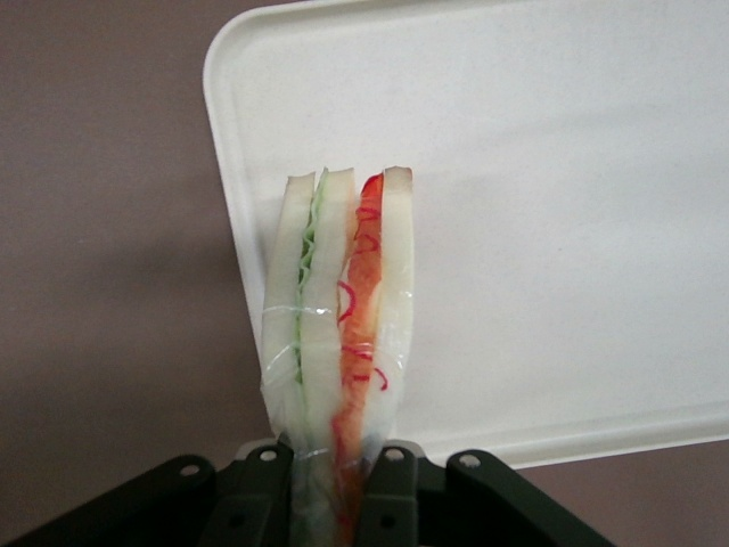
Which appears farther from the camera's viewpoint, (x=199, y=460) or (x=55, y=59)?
(x=55, y=59)

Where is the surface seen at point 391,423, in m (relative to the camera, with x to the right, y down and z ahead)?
(0.007, 0.043, 0.131)

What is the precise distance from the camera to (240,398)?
0.267 metres

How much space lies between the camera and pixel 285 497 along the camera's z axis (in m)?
0.110

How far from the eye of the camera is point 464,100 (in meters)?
0.229

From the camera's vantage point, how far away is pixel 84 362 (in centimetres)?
25.9

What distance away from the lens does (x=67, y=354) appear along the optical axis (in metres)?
0.258

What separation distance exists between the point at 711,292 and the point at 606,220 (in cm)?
8.0

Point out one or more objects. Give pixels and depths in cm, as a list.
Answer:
- tray (570, 228): 24.6 cm
- sandwich (338, 343): 13.5 cm

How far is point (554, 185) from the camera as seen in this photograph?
0.240m

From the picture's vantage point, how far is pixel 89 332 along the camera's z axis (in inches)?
10.04

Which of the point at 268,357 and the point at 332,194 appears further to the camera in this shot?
the point at 332,194

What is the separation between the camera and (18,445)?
0.270 metres

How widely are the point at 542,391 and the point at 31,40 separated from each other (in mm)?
336

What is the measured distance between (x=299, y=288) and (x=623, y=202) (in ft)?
0.646

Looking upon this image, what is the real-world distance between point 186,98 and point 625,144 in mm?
234

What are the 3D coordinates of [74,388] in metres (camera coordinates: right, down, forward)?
(-0.175, 0.065, 0.263)

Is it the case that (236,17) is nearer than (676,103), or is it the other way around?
(236,17)
